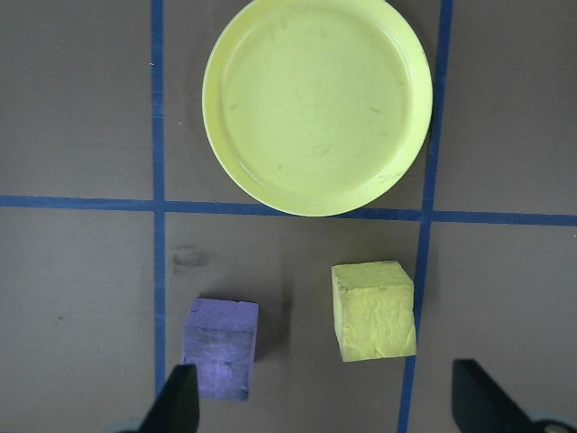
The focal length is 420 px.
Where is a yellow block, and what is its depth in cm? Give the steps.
Position in the image: (374, 309)
Opposite edges: (371, 262), (377, 358)
Span in pixels = sqrt((377 - 371)**2 + (358 - 262)**2) = 96 px
True span ~ 8.1 cm
Depth = focal length * true span / span in pixels = 420 * 8.1 / 96 = 35.4 cm
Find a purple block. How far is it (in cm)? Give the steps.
Position in the image: (219, 347)
Opposite edges: (214, 398), (222, 300)
Span in pixels = sqrt((222 - 214)**2 + (398 - 300)**2) = 98 px
True span ~ 8.3 cm
Depth = focal length * true span / span in pixels = 420 * 8.3 / 98 = 35.6 cm
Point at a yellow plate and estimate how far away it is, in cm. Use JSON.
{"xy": [316, 104], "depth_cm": 35.5}
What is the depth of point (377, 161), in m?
0.362
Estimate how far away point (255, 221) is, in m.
0.375
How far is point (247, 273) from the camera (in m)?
0.384
